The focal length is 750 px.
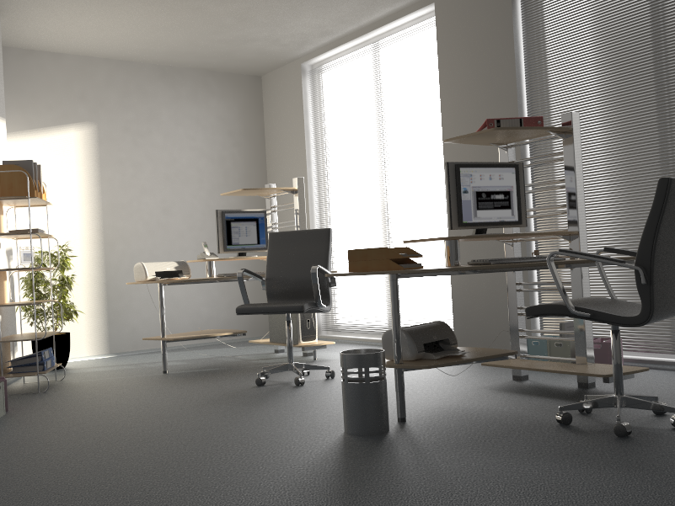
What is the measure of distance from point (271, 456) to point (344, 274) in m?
1.03

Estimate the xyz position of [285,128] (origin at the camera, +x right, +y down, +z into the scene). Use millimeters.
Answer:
(-574, -1367, 8187)

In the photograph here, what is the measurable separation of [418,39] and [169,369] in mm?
3618

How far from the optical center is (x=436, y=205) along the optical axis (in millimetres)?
6451

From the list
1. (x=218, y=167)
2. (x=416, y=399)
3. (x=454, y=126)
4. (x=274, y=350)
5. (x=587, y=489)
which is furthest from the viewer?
(x=218, y=167)

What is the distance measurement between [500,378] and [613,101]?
2021 mm

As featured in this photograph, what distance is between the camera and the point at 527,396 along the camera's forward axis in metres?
4.12

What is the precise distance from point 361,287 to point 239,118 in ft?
8.17

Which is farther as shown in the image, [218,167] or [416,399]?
[218,167]

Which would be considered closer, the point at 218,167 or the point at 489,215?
the point at 489,215

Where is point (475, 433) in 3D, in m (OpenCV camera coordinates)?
(0.61, 0.79, 3.30)

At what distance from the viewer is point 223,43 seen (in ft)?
23.7

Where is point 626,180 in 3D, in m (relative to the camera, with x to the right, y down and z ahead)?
(1.92, -0.48, 5.04)

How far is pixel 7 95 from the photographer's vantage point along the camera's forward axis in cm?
686

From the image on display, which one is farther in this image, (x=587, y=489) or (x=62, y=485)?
(x=62, y=485)

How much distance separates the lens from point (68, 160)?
282 inches

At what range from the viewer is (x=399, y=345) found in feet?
11.8

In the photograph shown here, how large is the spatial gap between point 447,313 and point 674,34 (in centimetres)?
287

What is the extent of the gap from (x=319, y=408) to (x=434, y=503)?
5.68 ft

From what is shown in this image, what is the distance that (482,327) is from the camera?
19.7 ft

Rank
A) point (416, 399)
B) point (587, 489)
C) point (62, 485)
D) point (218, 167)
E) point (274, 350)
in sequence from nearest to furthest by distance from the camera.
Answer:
point (587, 489)
point (62, 485)
point (416, 399)
point (274, 350)
point (218, 167)

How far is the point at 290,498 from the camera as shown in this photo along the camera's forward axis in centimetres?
249

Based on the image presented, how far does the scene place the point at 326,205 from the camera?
778 centimetres
